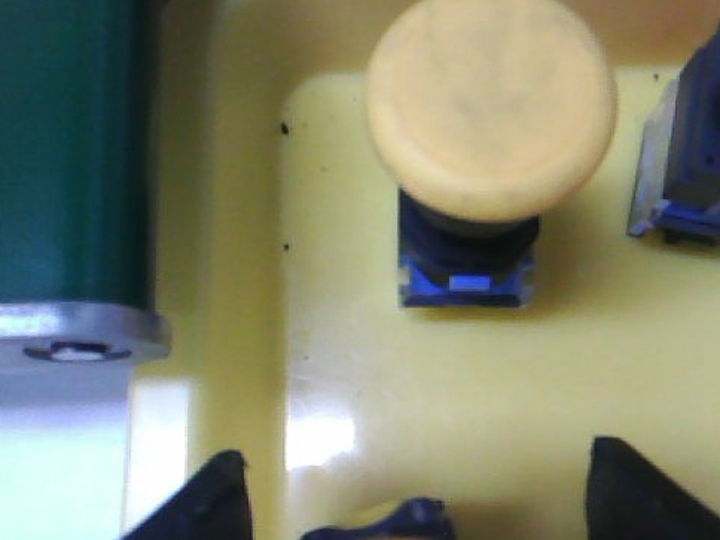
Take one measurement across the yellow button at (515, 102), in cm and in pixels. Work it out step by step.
Real span ~ 3.7 cm
Edges: (368, 102), (615, 102)
Span in the image = 615 - 368 = 247 px
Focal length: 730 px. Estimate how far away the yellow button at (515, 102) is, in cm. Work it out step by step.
Distance from the camera = focal length * real span / span in the image = 730 * 3.7 / 247 = 10.9 cm
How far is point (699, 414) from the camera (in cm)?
17.4
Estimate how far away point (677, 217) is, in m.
0.165
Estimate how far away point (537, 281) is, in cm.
18.2
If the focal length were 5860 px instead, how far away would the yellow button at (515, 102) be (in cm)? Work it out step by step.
Distance from the camera = focal length * real span / span in the image = 5860 * 3.7 / 247 = 87.8 cm
